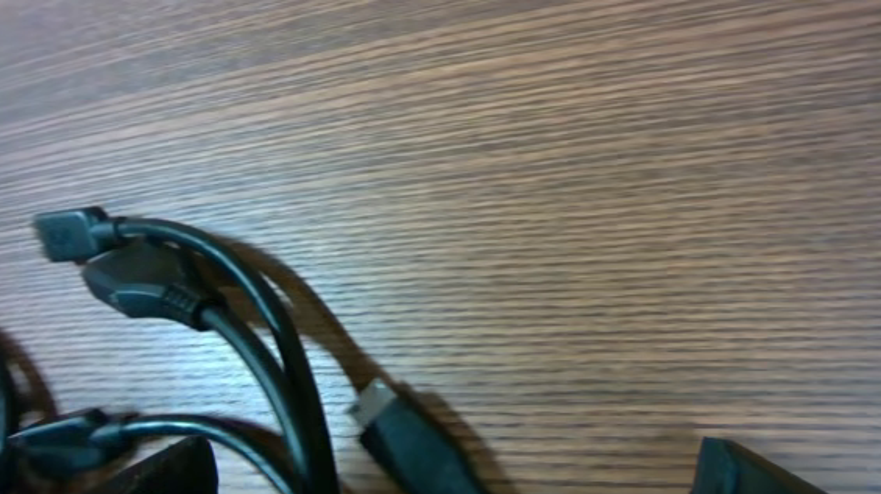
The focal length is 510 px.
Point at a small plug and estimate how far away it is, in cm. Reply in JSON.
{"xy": [74, 231], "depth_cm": 14.7}
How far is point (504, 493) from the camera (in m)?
0.11
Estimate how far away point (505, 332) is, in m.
0.12
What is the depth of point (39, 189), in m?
0.17
